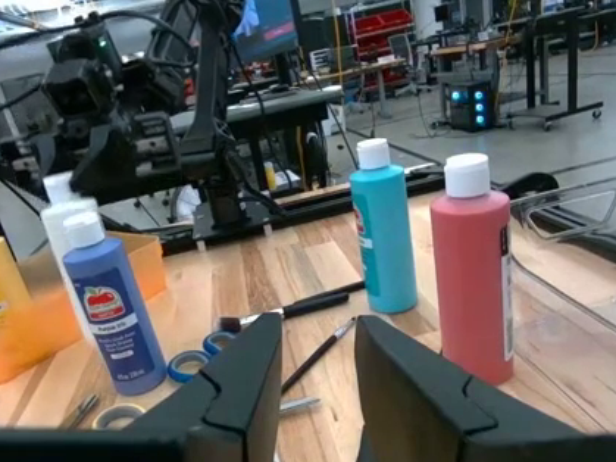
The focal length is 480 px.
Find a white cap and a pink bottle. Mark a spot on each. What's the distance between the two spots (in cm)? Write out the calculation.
White cap: at (466, 166), depth ≈ 29.8 cm
Pink bottle: at (472, 208), depth ≈ 29.8 cm
Difference across the image ≈ 2.6 cm
Depth difference = 29.8 - 29.8 = 0.0 cm
Total distance = sqrt(difference across the image^2 + depth difference^2) = sqrt(2.6^2 + 0.0^2) = 2.6 cm
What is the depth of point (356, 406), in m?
0.350
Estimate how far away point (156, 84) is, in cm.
57.8
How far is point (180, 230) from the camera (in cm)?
80.1
